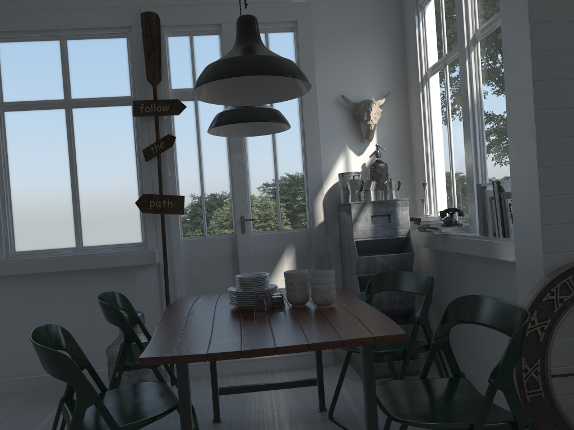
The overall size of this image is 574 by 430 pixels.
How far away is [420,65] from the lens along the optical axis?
4.53 meters

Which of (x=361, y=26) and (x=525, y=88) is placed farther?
(x=361, y=26)

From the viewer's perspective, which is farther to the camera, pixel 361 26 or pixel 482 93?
pixel 361 26

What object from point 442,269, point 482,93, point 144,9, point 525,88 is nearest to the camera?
point 525,88

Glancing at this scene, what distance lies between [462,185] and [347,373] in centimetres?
192

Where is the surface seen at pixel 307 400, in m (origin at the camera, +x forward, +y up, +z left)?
(3.88, -1.37, -0.16)

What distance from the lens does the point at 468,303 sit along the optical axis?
2527 millimetres

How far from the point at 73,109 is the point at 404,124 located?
318 cm

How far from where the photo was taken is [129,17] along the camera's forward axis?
4.63 metres

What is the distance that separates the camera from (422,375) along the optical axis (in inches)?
100

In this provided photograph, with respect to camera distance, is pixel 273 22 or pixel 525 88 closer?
pixel 525 88

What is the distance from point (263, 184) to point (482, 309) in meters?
2.80

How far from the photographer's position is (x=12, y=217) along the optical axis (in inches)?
182

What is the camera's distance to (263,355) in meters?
1.99

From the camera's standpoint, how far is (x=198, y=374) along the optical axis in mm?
4574

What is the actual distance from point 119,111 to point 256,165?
1391mm

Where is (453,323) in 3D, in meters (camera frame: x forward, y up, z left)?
(2.56, -0.51, -0.86)

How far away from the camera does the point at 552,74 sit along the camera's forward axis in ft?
8.36

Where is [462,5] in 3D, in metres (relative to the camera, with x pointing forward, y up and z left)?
(3.59, 1.58, -1.27)

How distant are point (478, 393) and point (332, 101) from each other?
3228mm

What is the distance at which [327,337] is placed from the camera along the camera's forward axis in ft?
6.86

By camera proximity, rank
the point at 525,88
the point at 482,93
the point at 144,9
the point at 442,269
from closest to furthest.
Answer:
the point at 525,88, the point at 482,93, the point at 442,269, the point at 144,9

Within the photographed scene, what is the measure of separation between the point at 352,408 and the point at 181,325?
1.70m
